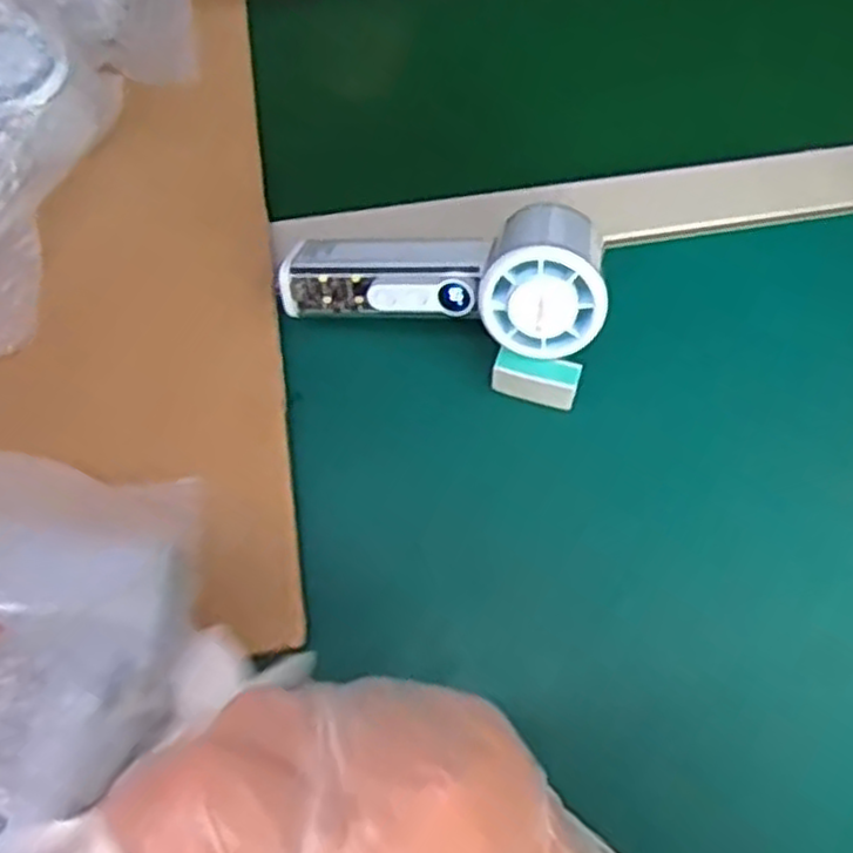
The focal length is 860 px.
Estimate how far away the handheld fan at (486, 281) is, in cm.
41.4
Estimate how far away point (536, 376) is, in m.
0.404
